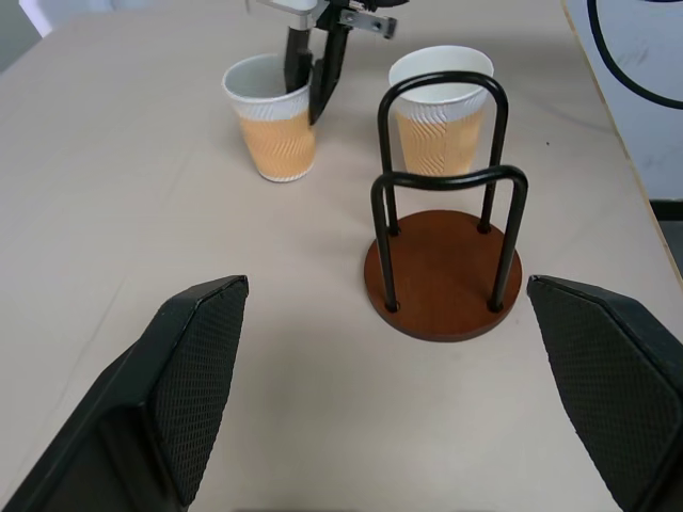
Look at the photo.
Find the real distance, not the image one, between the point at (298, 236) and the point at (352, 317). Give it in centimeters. 8.8 cm
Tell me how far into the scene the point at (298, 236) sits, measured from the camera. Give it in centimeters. 33.3 cm
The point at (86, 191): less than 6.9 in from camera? No
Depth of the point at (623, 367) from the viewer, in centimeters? 6.9 cm
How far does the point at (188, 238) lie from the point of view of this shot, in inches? 13.9 in
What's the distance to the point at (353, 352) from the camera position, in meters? 0.267 m
